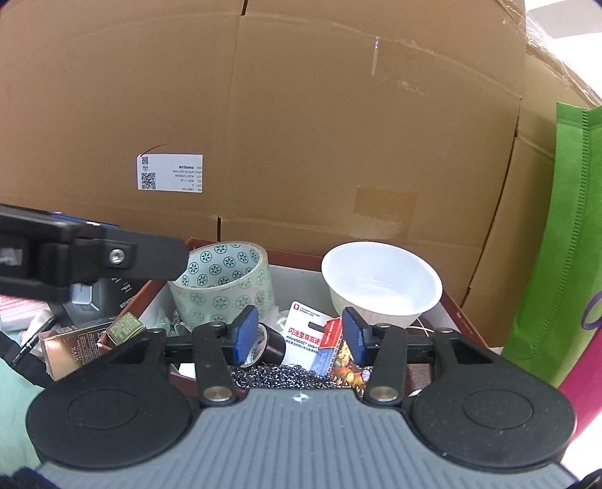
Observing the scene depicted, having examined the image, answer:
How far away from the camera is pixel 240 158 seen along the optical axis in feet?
0.88

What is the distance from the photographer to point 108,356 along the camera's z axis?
0.07 m

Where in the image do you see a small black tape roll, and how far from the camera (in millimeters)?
(269, 343), 195 millimeters

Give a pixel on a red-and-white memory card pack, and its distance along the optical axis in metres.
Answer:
[309, 339], 0.221 metres

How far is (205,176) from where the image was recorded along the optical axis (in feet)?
0.90

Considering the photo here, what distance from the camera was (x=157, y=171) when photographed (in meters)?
0.27

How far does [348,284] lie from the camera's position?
0.30 meters

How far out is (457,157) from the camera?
27.5 cm

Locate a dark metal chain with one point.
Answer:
[278, 375]

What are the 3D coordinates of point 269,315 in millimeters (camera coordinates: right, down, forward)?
(-27, 60, 236)

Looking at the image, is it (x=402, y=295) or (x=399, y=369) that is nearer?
(x=399, y=369)

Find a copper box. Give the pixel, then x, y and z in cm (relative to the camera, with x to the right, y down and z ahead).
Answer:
(72, 349), at (-20.0, 9.0, 17.1)

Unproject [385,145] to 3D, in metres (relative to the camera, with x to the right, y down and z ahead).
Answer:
(0.086, -0.104, 0.268)

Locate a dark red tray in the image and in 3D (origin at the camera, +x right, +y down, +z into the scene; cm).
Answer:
[466, 320], at (15.8, 7.2, 23.0)

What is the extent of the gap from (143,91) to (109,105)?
0.05m

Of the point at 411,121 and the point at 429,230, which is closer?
the point at 411,121

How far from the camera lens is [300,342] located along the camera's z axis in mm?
216

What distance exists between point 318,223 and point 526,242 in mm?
315

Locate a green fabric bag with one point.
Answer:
[564,244]

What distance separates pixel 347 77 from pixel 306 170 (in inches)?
4.13

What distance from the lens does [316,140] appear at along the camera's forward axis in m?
0.27

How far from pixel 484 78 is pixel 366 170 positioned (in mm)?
192

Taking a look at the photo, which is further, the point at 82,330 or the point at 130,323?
the point at 82,330
